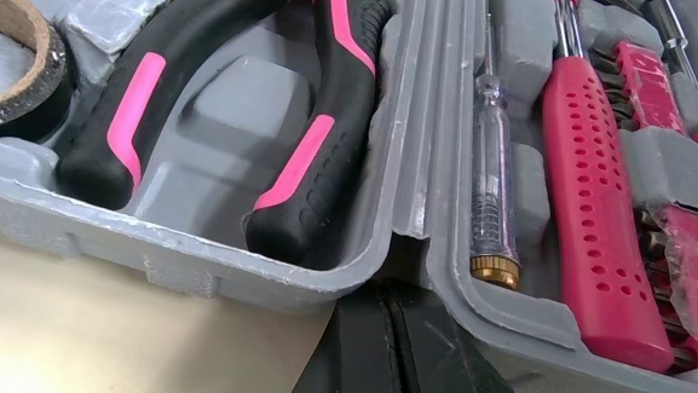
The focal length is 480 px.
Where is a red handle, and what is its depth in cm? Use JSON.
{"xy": [606, 292], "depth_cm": 9.9}
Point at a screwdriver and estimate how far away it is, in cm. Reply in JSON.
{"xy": [494, 246], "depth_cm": 9.9}
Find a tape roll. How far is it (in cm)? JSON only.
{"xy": [30, 108], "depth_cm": 8.4}
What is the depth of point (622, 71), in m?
0.16
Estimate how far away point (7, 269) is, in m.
0.09
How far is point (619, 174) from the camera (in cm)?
12.0
